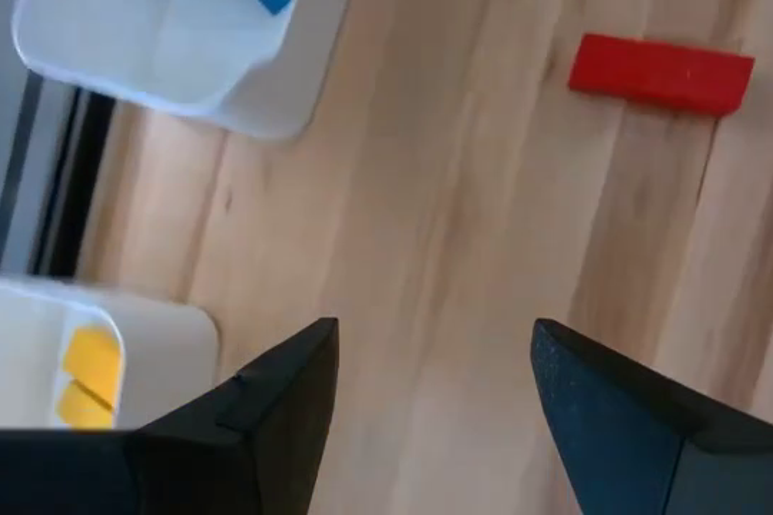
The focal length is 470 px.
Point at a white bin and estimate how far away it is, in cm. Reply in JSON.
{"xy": [221, 63], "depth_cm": 29.3}
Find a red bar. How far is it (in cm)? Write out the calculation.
Location: (679, 77)
Edge pixels: (656, 104), (666, 43)
Apparent size = sqrt((666 - 656)**2 + (104 - 43)**2) = 62 px
True size ~ 2.8 cm
Distance from the camera = focal length * true size / apparent size = 470 * 2.8 / 62 = 21.2 cm
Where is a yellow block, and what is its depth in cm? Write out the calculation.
Location: (93, 351)
Edge pixels: (89, 390), (95, 327)
Apparent size = sqrt((95 - 89)**2 + (390 - 327)**2) = 63 px
True size ~ 4.0 cm
Distance from the camera = focal length * true size / apparent size = 470 * 4.0 / 63 = 29.8 cm
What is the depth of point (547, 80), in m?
0.24
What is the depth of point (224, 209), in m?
0.29
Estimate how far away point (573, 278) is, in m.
0.24
